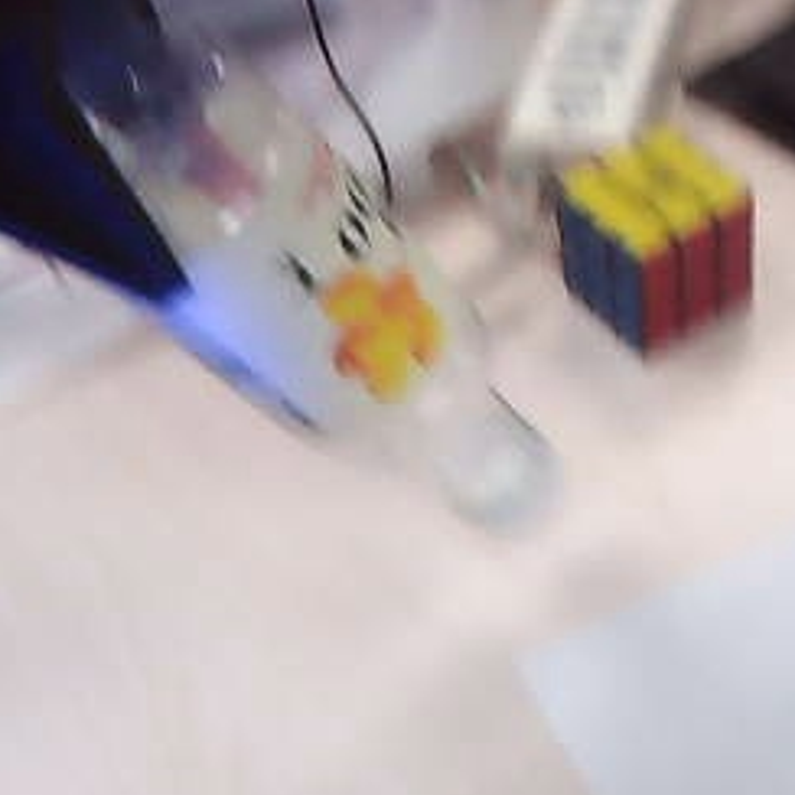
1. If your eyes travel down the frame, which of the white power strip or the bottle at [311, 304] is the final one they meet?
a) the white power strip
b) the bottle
b
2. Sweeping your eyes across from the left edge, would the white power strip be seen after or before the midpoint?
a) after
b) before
a
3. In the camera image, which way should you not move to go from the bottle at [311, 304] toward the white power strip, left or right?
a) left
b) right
a
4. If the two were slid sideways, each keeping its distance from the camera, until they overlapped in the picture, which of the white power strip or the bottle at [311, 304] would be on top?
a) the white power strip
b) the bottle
b
